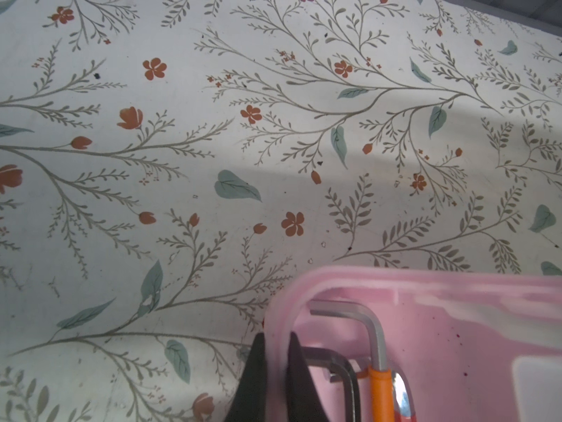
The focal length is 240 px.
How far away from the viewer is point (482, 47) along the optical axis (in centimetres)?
24.1

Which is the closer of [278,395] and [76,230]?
[278,395]

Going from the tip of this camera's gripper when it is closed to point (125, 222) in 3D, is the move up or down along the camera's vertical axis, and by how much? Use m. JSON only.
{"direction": "up", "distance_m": 0.044}

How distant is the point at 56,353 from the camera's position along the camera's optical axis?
0.120m

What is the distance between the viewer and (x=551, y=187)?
0.710ft

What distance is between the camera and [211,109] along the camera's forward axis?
0.168 m

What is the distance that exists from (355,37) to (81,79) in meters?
0.216

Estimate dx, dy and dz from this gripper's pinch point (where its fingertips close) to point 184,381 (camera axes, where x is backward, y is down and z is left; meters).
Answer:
(-0.035, 0.037, 0.050)

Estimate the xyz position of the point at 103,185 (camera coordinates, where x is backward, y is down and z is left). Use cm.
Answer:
(-14.3, -1.4, 11.0)

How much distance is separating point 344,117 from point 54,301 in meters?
0.217

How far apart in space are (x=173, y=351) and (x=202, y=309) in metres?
0.025

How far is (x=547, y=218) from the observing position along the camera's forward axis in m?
0.207

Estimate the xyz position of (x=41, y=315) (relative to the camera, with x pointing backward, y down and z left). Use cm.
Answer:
(-12.3, 5.2, 12.8)

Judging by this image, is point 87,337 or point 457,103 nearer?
point 87,337

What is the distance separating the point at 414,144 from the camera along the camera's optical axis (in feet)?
0.647

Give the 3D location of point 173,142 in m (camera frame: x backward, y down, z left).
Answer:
(-0.158, -0.043, 0.072)

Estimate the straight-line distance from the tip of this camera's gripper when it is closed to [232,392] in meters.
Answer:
0.064

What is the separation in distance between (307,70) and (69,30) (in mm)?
172

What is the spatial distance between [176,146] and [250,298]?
10.5 cm

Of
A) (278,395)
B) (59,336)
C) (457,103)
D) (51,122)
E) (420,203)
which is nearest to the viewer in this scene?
(278,395)

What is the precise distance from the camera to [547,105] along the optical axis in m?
0.240

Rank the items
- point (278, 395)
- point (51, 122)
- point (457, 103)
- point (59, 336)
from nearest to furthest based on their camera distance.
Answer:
point (278, 395) < point (59, 336) < point (51, 122) < point (457, 103)

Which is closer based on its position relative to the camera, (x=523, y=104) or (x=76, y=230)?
(x=76, y=230)

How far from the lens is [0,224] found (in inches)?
5.03

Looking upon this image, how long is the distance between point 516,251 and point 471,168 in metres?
0.069

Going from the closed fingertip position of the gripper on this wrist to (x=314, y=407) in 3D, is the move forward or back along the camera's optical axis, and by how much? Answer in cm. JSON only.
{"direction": "back", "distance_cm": 3.3}

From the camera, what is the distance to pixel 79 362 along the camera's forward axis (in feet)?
0.399
